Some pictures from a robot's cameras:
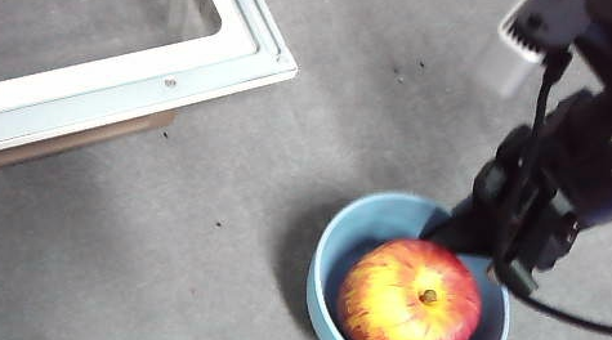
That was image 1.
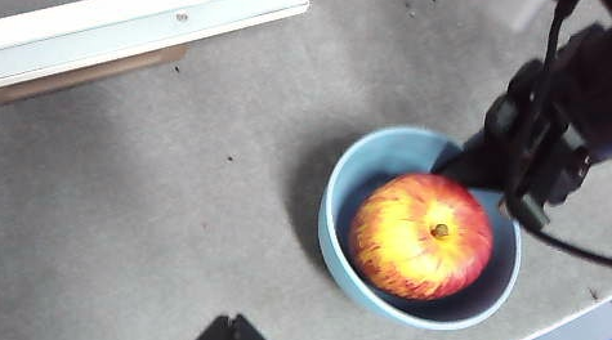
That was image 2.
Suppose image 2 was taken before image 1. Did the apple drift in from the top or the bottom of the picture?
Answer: the top
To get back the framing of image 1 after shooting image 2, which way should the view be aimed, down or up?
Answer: up
